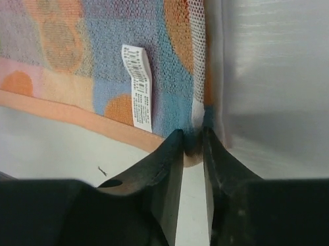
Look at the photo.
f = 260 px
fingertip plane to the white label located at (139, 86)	3 cm
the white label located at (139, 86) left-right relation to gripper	left
